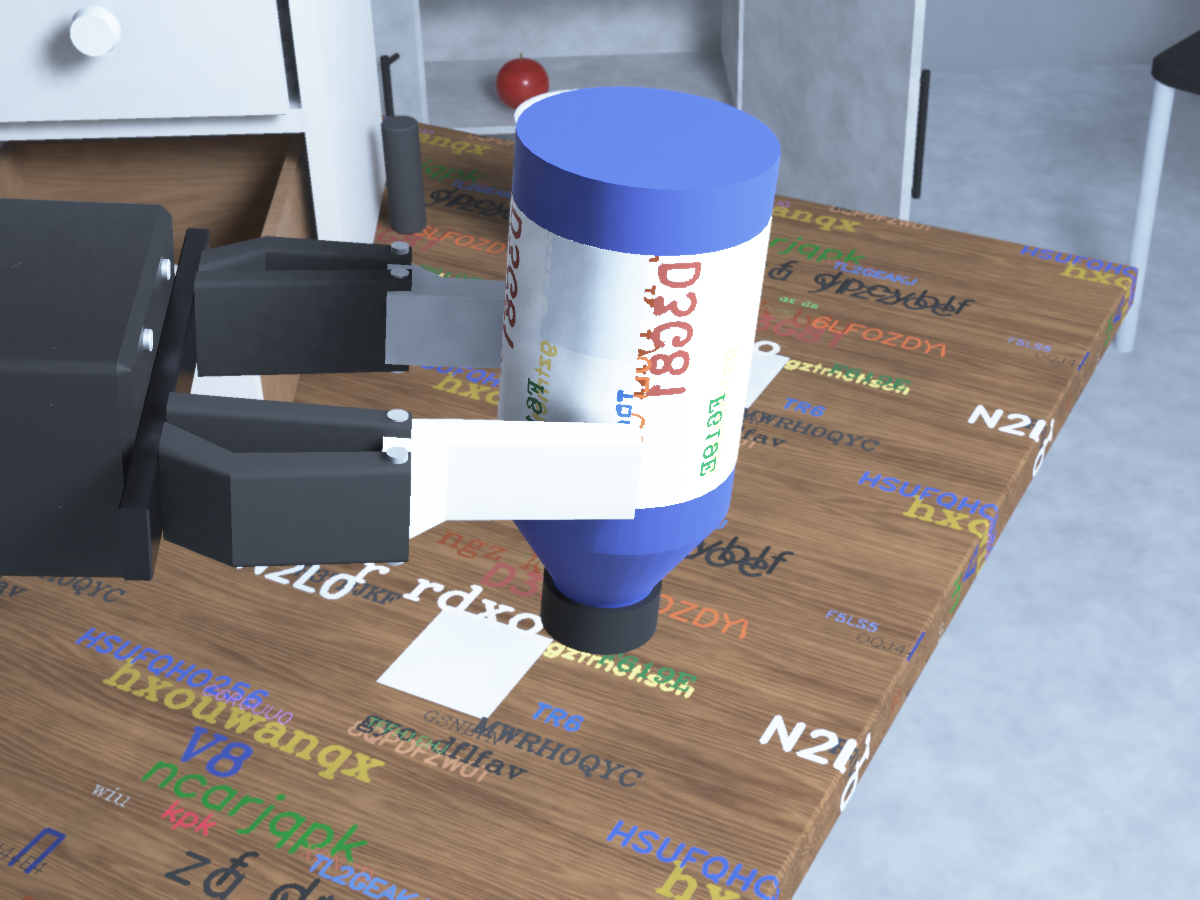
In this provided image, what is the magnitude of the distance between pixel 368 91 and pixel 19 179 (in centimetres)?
25.1

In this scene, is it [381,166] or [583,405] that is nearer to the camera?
[583,405]

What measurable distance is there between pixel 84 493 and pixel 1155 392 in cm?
246.0

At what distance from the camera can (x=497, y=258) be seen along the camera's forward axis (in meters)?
1.25

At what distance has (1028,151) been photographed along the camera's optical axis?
336.1 centimetres

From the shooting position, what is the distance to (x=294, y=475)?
1.212 feet

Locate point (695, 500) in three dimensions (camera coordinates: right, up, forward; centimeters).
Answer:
(2.2, -1.2, 41.9)

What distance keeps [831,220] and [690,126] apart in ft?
2.94

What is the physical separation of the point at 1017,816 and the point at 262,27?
1.30m

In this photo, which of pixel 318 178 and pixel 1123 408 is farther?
pixel 1123 408

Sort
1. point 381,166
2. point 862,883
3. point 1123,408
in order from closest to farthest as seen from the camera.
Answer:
1. point 381,166
2. point 862,883
3. point 1123,408

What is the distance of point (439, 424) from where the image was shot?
15.46 inches

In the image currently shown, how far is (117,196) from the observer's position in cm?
116.1

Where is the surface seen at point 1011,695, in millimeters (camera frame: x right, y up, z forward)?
(481, -287, 2125)

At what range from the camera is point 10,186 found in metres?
1.13

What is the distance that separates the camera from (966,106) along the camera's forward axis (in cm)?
353.8

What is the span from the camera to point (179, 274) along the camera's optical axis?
445mm
